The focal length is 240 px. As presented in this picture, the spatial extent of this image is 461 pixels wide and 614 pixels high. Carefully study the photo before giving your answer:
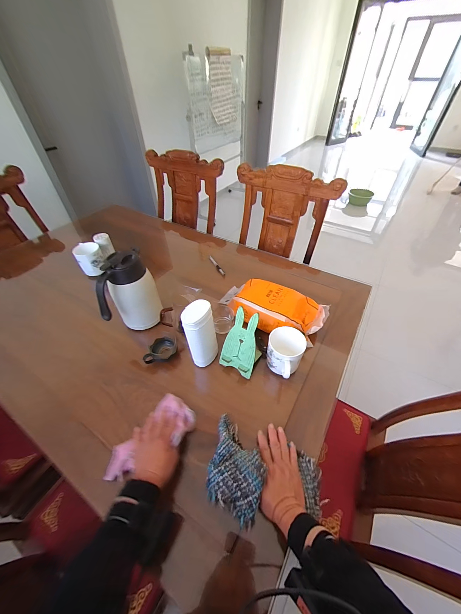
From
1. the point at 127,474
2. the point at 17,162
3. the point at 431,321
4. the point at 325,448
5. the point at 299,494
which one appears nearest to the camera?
the point at 299,494

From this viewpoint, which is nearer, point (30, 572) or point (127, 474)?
point (127, 474)

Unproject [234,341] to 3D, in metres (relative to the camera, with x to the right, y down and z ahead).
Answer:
(0.009, 0.089, 0.601)

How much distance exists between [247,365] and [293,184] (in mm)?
876

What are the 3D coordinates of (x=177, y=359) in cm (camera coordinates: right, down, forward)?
(-15.6, 15.3, 68.6)

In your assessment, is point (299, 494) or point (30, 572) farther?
point (30, 572)

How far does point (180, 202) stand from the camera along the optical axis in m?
1.44

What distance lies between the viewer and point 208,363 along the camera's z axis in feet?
2.11

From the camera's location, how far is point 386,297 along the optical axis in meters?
2.19

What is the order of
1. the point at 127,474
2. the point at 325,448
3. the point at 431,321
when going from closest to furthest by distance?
the point at 127,474, the point at 325,448, the point at 431,321

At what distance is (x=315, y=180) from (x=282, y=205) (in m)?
0.18

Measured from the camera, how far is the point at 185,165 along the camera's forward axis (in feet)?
4.21

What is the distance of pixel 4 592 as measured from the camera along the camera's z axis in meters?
0.50

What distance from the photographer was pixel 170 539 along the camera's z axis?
1.438 ft

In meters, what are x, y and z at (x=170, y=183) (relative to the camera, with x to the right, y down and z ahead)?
(-0.364, -0.747, 1.421)

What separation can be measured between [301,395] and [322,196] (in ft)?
2.83

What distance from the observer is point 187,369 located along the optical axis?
664 millimetres

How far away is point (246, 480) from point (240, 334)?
11.49 inches

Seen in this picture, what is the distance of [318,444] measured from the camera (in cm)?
50.8

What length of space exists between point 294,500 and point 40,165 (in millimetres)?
2259

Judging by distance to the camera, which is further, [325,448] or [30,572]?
[325,448]

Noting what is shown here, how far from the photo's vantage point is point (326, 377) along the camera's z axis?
0.62 m

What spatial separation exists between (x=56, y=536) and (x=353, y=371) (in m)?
1.54
